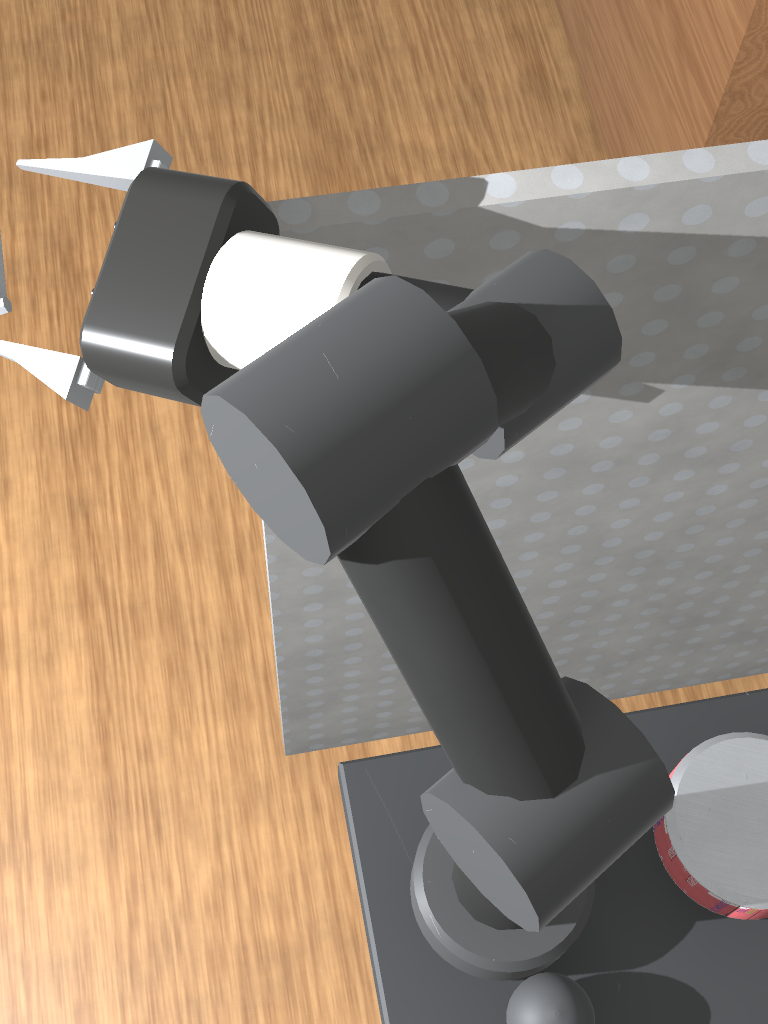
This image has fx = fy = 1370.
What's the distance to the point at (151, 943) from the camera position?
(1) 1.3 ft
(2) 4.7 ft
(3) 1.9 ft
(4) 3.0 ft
(2) 4.7 ft

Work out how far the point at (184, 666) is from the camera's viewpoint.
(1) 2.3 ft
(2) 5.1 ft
(2) 5.1 ft

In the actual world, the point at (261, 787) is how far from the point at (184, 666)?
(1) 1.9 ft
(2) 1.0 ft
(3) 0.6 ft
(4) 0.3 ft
(3) 0.6 ft

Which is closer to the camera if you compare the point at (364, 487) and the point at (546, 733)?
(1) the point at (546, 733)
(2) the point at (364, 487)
(2) the point at (364, 487)

